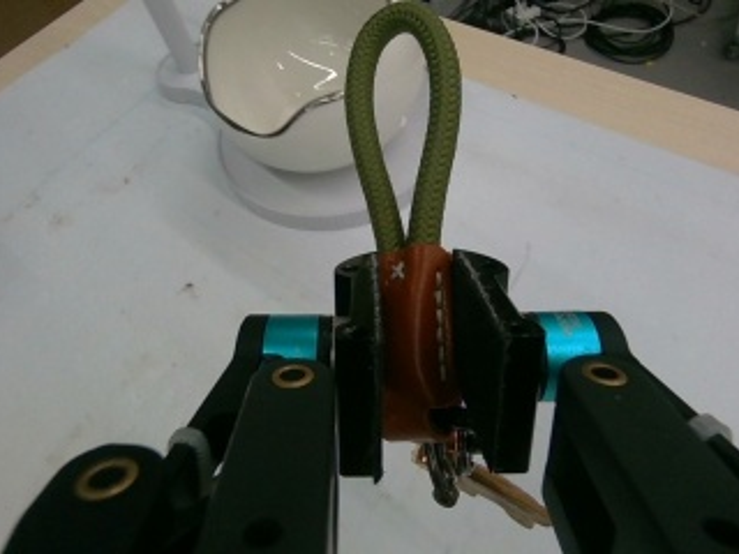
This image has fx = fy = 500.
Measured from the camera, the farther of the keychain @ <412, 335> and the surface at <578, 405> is the keychain @ <412, 335>.
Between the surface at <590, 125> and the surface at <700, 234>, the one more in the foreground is the surface at <700, 234>.
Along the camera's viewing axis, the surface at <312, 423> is 6.0 cm out.
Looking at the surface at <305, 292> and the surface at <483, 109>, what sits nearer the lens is the surface at <305, 292>.
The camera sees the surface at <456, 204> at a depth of 32.0 cm.
